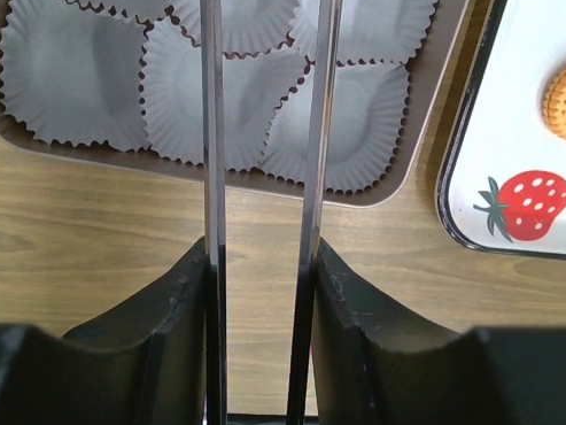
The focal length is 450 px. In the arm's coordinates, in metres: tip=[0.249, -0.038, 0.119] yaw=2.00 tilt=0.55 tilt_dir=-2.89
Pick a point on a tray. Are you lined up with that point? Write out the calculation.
Tray: pixel (552, 17)
Going straight down, the gripper lands at: (247, 182)
Offset right in the picture ~ 0.168 m
Offset up in the picture ~ 0.075 m
Picture right, in the arm's axes = (cos(yaw), sin(yaw)) = (cos(2.00), sin(2.00)) = (-0.416, 0.909)
Picture up, in the arm's axes = (-sin(yaw), cos(yaw)) = (-0.909, -0.416)
Move = offset right * picture right + offset up * picture up = 0.168 * (-0.416, 0.909) + 0.075 * (-0.909, -0.416) = (-0.138, 0.122) m
Target = tip + move = (0.249, -0.038) + (-0.138, 0.122) = (0.111, 0.084) m
Length of the move = sqrt((-0.138)**2 + 0.122**2) = 0.184 m
Lined up (within 0.02 m)? 0.184 >= 0.02, so no
